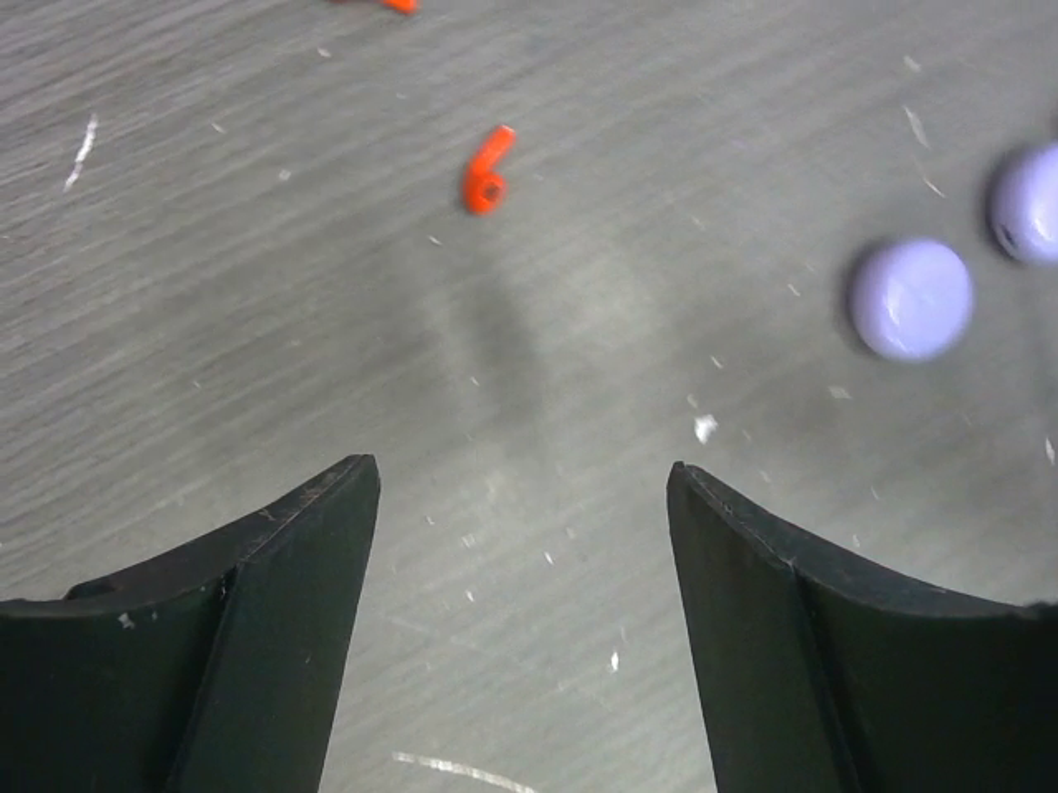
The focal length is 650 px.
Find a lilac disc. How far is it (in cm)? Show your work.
Location: (913, 289)
Opposite edges: (850, 300), (972, 300)
Apparent span = 972 - 850 = 122 px
Real span ≈ 5.0 cm
Distance from the camera = focal length × real span / apparent span = 650 × 5.0 / 122 = 26.6 cm
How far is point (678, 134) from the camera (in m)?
0.246
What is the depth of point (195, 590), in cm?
7.2
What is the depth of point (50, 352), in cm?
21.1
